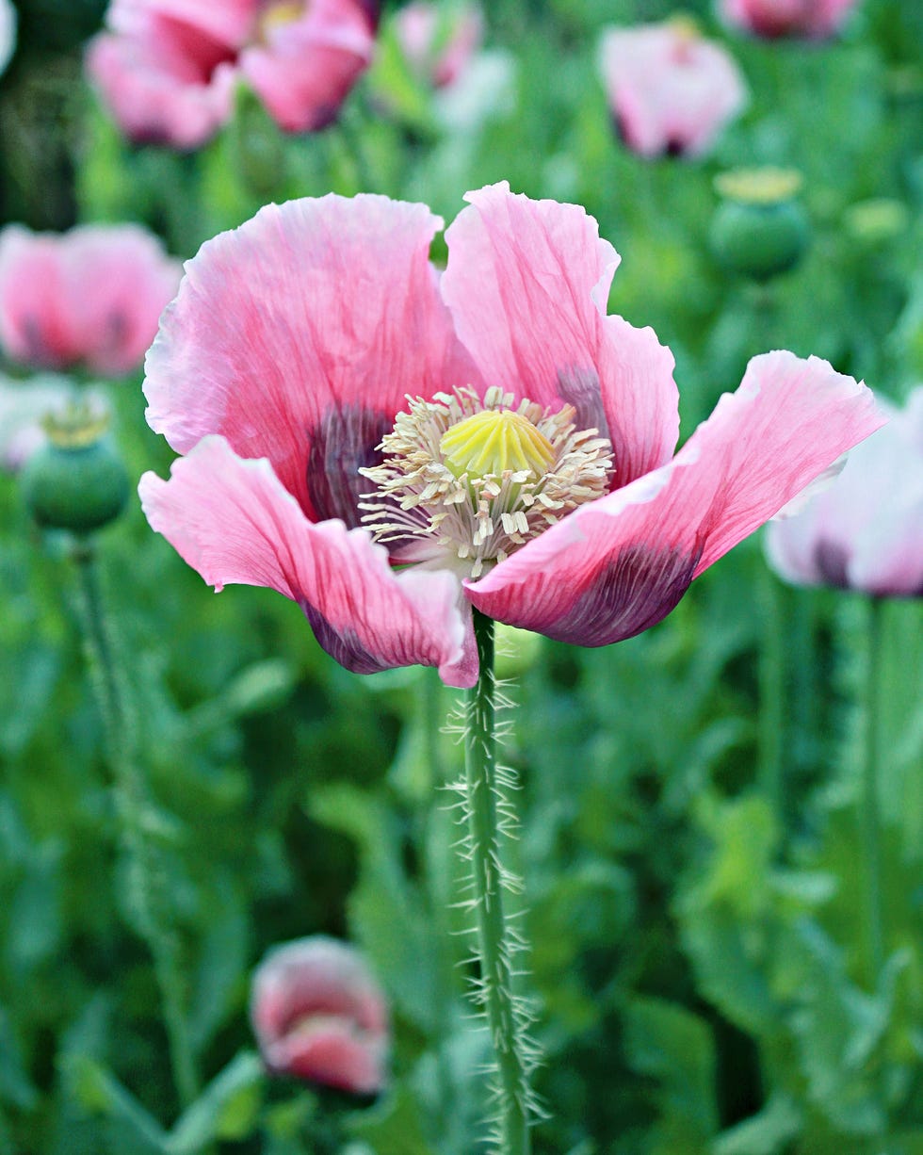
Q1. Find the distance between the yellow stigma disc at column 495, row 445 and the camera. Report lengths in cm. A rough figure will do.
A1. 31 centimeters

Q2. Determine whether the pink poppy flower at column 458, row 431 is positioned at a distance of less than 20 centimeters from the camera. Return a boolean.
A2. false

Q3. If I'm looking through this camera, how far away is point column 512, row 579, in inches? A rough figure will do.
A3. 11 inches

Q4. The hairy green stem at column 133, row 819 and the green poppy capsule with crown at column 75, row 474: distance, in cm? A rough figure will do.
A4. 7 centimeters

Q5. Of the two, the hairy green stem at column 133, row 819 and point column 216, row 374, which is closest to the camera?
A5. point column 216, row 374

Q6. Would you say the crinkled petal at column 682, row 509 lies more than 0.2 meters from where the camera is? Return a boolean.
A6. true

